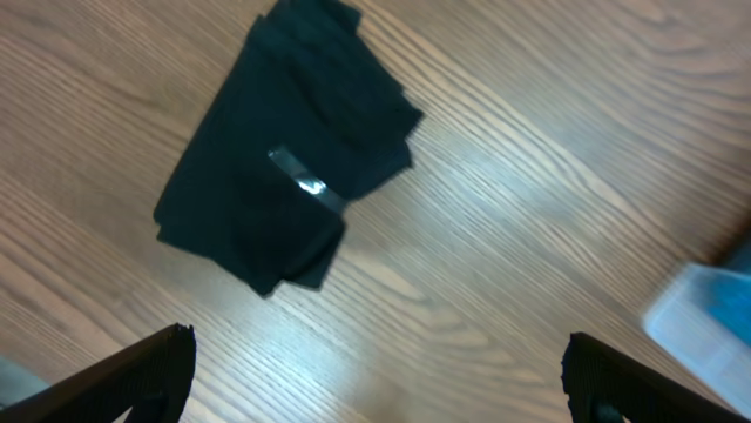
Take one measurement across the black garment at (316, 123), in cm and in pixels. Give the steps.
Actual size ~ 20.2 cm
Opposite edges: (235, 274), (361, 40)
Size in pixels = sqrt((361 - 235)**2 + (274 - 40)**2) = 266 px
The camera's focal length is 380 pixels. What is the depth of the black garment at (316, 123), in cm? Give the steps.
Depth = focal length * actual size / size in pixels = 380 * 20.2 / 266 = 28.9 cm
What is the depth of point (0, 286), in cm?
32.2
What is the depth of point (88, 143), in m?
0.303
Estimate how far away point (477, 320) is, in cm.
32.3
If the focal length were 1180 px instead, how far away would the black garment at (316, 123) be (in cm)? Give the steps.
Depth = focal length * actual size / size in pixels = 1180 * 20.2 / 266 = 89.6 cm
